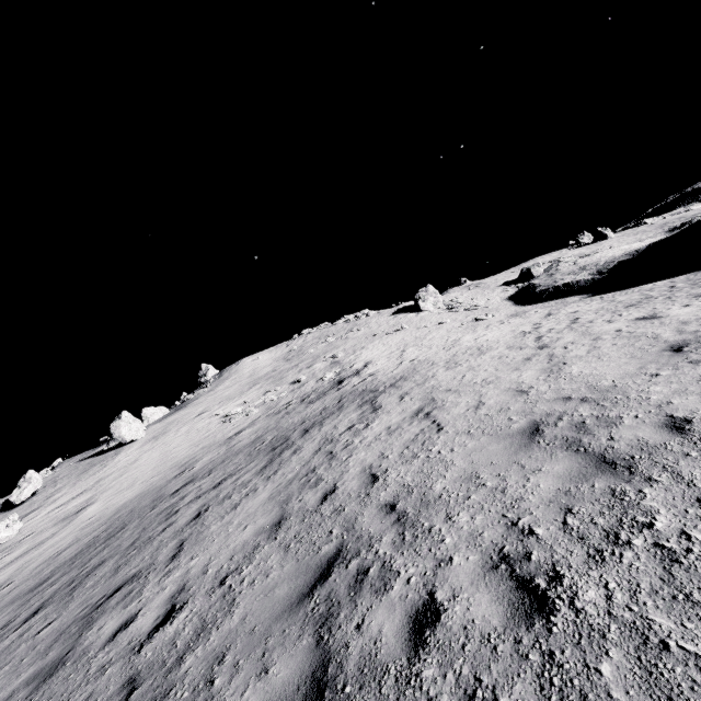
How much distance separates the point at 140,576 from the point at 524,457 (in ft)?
27.4

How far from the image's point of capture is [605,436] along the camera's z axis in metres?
5.05

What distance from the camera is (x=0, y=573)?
44.7 ft

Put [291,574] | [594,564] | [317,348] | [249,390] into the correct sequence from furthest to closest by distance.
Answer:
[317,348]
[249,390]
[291,574]
[594,564]

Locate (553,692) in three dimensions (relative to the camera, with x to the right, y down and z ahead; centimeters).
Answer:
(138, 232, 238)

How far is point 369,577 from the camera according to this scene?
4348mm

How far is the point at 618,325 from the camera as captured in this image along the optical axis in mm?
11477

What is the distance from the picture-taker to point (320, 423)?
13492mm

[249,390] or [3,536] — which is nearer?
[3,536]

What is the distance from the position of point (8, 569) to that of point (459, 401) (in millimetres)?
18347

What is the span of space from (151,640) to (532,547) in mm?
5762

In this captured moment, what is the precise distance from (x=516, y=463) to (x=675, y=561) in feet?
8.19

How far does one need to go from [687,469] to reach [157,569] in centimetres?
948

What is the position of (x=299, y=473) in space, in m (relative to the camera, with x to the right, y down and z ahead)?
(-1.34, 3.24, 9.22)

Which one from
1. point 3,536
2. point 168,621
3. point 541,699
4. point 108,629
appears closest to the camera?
point 541,699

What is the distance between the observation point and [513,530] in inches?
157

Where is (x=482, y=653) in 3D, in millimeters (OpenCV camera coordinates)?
(1070, 2455, 2842)

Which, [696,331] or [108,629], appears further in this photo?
[696,331]

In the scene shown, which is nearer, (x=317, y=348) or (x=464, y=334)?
(x=464, y=334)

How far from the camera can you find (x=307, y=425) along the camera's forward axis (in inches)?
555

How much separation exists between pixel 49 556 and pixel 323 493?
1259 cm

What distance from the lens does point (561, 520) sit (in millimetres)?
3832

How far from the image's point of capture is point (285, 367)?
38.1m
